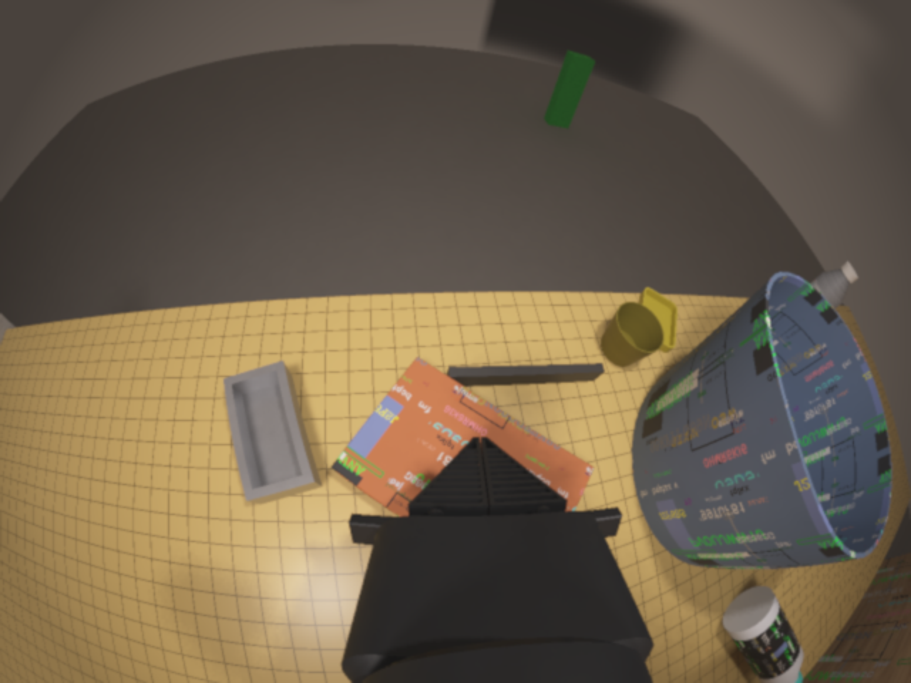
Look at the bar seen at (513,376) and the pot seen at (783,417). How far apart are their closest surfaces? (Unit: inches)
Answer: 1.9 inches
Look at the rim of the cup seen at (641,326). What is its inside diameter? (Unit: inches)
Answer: 1.9 inches
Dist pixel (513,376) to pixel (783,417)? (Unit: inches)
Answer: 7.3 inches
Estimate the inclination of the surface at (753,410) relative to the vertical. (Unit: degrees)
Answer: 1 deg
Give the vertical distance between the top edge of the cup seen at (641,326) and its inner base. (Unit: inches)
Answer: 1.4 inches
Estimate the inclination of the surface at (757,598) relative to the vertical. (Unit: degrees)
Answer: 0 deg
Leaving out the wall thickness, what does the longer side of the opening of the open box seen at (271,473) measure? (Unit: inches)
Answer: 2.9 inches
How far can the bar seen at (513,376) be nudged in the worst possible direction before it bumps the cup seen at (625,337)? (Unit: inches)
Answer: 0.8 inches
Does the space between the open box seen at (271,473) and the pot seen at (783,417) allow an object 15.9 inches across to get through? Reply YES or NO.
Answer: NO
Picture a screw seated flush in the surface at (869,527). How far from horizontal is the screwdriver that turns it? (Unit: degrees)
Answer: 0 deg
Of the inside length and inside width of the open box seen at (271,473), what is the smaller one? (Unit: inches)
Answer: 1.4 inches
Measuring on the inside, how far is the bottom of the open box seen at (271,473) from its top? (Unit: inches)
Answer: 0.8 inches
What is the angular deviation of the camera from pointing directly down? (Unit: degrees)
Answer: 31 deg
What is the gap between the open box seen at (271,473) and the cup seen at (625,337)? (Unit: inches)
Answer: 9.9 inches
